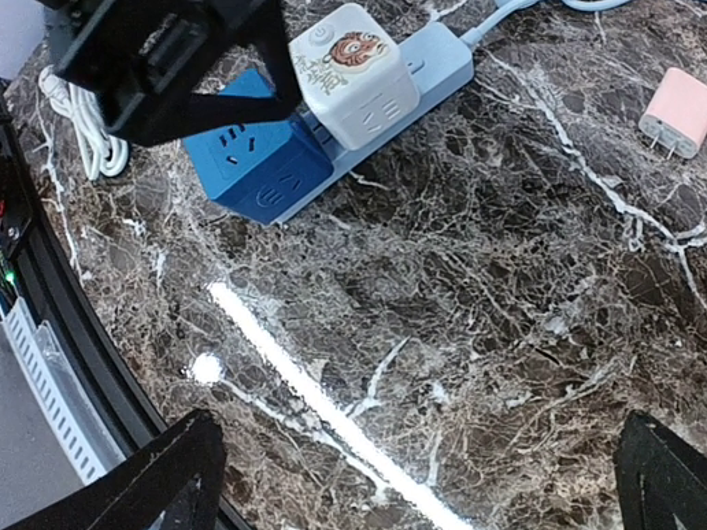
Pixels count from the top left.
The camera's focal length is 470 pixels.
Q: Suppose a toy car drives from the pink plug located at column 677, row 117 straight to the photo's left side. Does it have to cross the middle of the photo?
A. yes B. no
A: A
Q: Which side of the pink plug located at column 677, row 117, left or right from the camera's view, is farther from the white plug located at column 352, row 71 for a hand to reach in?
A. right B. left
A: A
